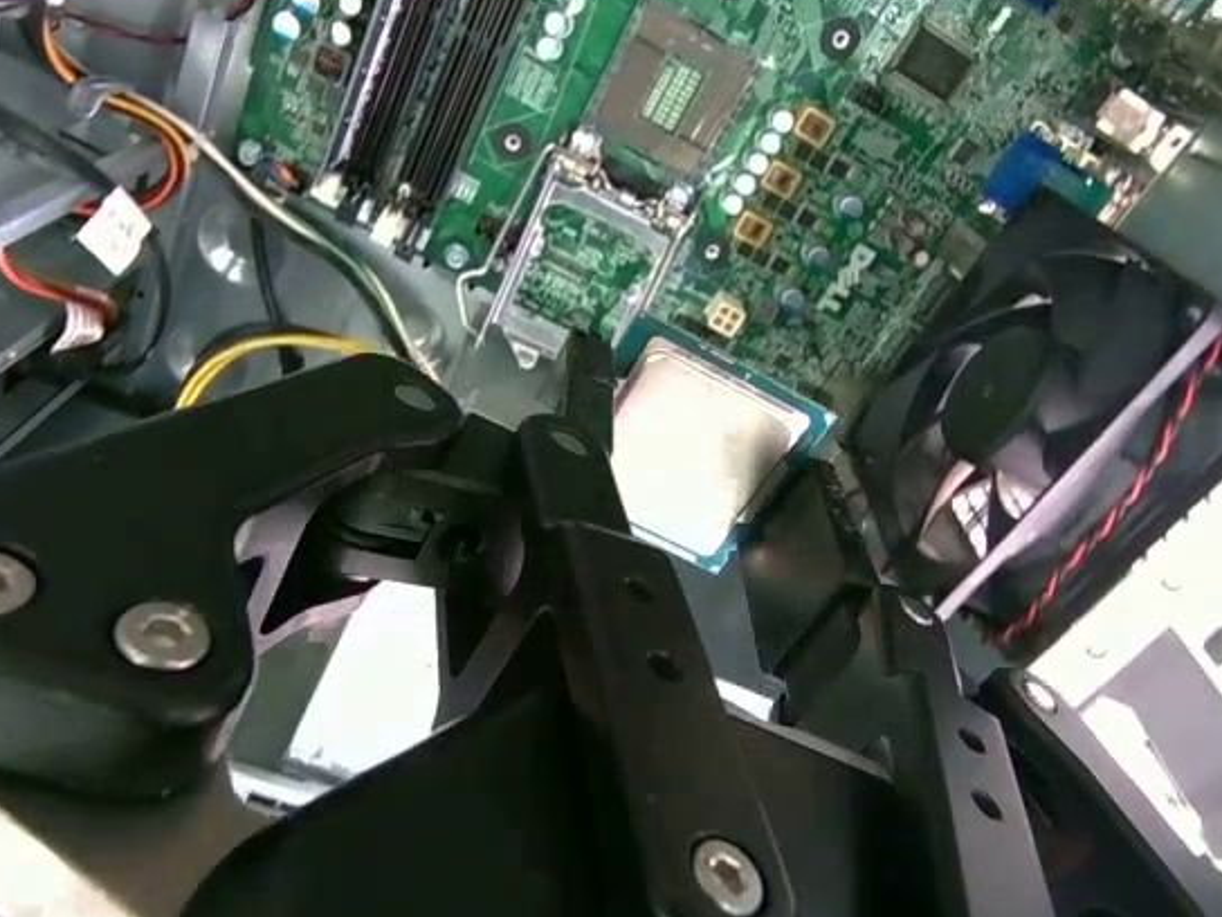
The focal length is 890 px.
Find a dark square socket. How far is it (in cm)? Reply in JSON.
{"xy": [675, 93], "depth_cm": 27.4}
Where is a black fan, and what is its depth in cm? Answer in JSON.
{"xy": [1043, 430], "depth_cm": 21.0}
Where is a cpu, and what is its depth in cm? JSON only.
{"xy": [697, 443], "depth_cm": 14.8}
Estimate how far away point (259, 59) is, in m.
0.271
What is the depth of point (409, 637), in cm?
21.3
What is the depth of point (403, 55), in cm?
26.4
